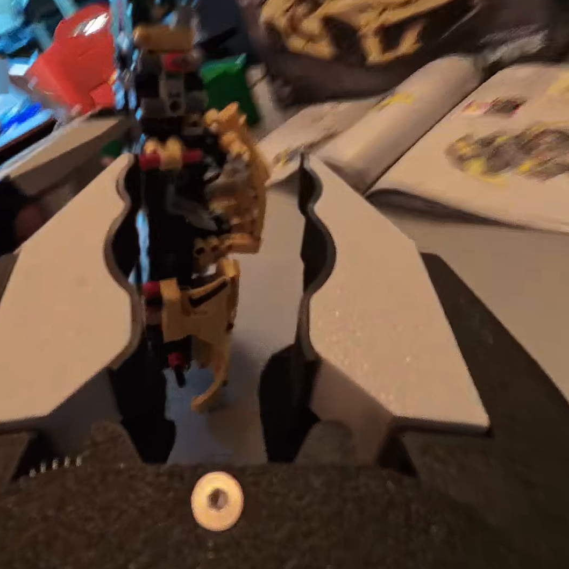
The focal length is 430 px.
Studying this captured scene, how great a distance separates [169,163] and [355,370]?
0.099 meters

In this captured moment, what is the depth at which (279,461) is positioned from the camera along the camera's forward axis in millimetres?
230

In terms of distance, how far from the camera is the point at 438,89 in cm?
40.0

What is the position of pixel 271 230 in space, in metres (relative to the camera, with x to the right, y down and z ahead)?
(-0.014, -0.052, 0.395)

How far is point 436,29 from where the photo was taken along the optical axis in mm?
451

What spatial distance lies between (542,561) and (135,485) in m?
0.046

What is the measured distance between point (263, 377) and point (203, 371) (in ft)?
0.138

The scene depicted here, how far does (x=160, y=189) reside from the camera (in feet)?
0.481

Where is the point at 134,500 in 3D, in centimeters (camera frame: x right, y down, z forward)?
(-1.8, 2.4, 5.3)

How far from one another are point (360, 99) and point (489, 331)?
0.555 m

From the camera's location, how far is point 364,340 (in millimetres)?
79

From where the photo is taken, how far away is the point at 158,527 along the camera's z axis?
0.052 metres

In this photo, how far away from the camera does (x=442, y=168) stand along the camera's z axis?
33.2cm

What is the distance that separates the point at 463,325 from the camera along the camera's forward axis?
0.274ft

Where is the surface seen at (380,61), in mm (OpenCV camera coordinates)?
(118, -278, 514)

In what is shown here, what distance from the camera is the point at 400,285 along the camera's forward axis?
0.292 feet
